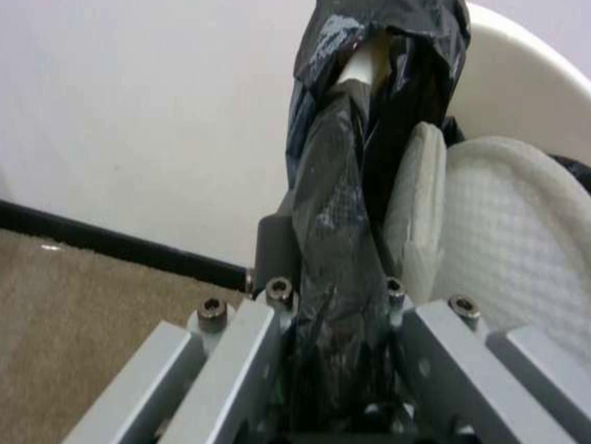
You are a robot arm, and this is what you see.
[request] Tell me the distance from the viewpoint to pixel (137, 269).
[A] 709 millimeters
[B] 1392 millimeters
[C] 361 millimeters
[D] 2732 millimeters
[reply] [A]
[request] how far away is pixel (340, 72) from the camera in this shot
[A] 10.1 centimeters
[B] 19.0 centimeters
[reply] [A]
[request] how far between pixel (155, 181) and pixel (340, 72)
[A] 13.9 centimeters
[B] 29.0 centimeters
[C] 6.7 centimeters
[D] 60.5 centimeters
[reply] [D]
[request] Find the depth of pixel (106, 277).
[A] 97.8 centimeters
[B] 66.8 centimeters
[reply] [B]
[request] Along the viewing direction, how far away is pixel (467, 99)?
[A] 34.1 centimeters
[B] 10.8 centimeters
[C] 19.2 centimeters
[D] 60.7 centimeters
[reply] [C]
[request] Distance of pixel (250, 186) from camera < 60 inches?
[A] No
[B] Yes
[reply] [B]
